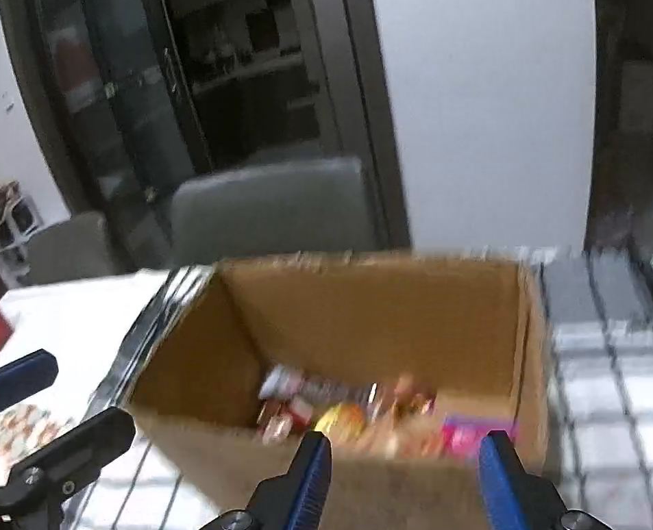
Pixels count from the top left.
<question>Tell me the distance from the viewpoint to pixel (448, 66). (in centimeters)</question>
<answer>roughly 104.8 centimeters</answer>
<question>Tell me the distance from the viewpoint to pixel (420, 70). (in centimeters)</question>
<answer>roughly 108.3 centimeters</answer>
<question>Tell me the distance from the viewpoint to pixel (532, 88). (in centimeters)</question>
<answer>roughly 100.4 centimeters</answer>
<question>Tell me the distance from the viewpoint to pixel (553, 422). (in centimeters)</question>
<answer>roughly 29.3 centimeters</answer>
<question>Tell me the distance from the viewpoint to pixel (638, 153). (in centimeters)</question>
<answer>roughly 223.8 centimeters</answer>
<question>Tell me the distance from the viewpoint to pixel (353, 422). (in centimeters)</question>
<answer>roughly 32.3 centimeters</answer>
